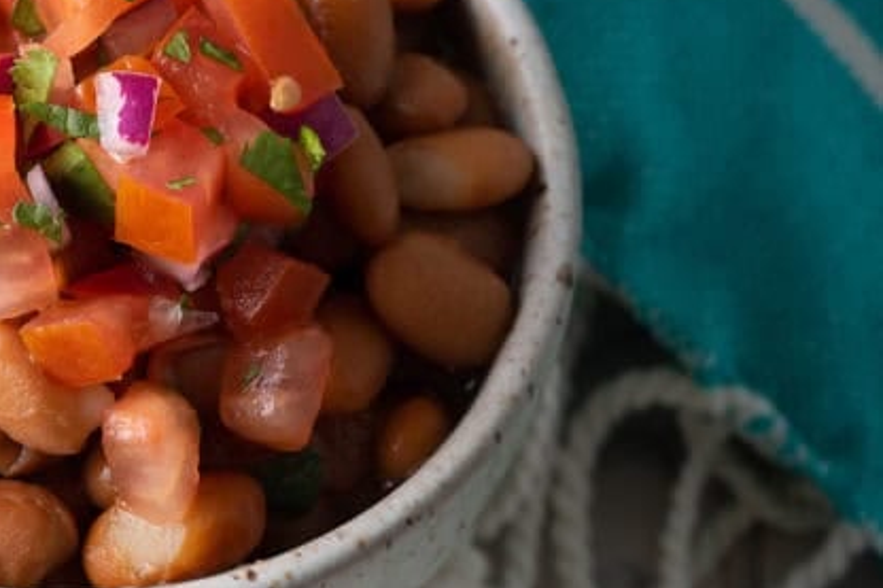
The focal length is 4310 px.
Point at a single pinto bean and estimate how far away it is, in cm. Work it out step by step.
Location: (181, 542)
Edges: (83, 567), (264, 508)
Apparent span = sqrt((264 - 83)**2 + (567 - 508)**2) = 190 px
Real span ~ 1.9 cm
Depth = focal length * real span / apparent span = 4310 * 1.9 / 190 = 43.1 cm
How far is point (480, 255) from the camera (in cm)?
46.9
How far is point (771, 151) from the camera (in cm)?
52.0
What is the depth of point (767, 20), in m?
0.524
